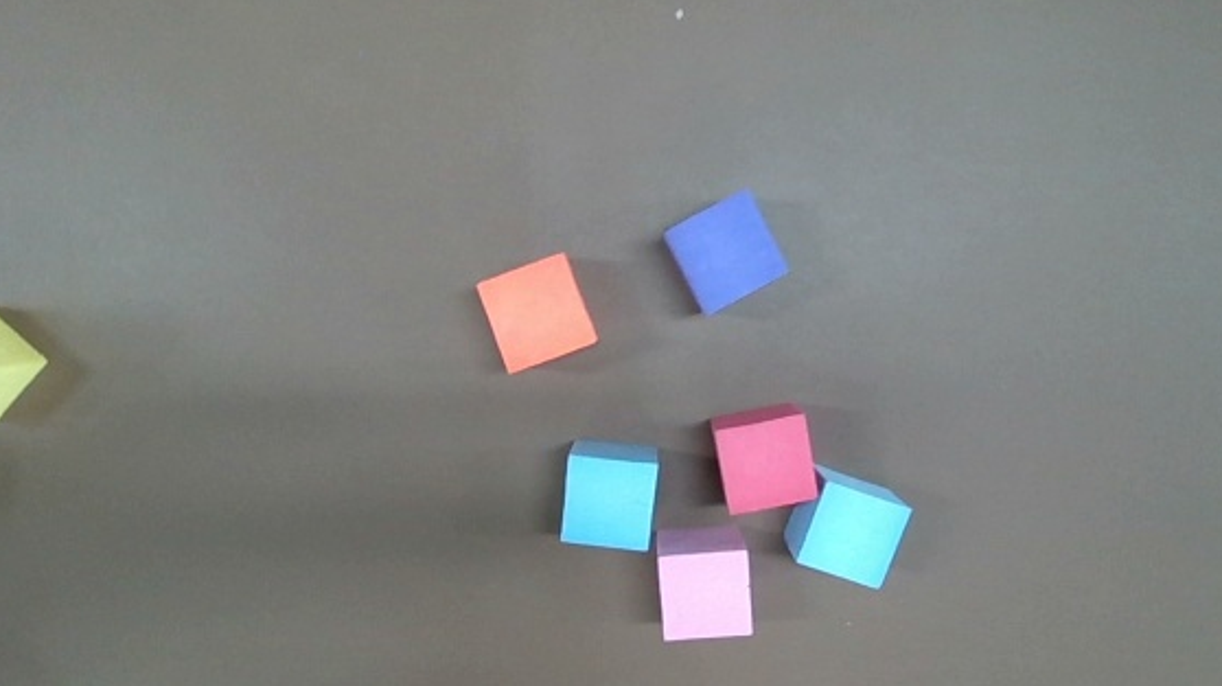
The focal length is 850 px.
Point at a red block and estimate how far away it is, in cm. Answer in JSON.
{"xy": [763, 443], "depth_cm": 55.7}
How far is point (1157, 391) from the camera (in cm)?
60.0
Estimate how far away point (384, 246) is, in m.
0.598
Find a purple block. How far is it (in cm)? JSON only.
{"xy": [706, 568], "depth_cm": 56.7}
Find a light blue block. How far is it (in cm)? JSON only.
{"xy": [612, 476], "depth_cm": 55.7}
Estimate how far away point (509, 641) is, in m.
0.640
